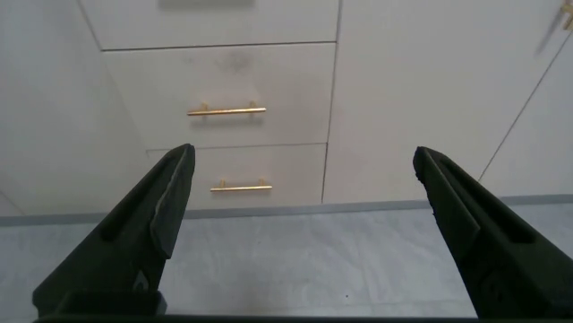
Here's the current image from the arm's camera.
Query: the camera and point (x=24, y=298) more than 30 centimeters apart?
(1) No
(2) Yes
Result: (2) Yes
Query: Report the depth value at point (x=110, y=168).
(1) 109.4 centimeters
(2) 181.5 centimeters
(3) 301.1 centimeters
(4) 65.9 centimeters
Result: (4) 65.9 centimeters
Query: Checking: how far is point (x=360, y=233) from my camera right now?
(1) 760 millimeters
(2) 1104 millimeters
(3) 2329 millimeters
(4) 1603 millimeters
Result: (1) 760 millimeters
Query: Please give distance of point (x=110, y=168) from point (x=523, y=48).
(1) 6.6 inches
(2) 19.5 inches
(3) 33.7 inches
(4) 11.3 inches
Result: (3) 33.7 inches
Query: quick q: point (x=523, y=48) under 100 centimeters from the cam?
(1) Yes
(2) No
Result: (1) Yes
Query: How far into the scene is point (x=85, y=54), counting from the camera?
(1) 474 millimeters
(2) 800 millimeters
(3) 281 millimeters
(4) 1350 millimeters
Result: (1) 474 millimeters
